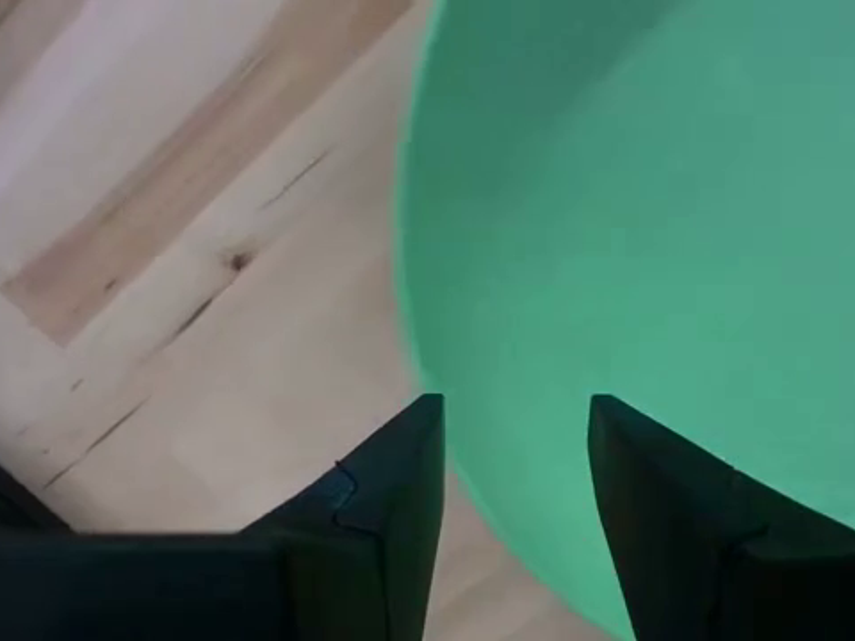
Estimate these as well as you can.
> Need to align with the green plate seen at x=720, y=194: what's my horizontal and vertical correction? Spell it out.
Right fifty-five millimetres and up thirty-six millimetres
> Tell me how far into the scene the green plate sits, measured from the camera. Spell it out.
One hundred fifty-two millimetres
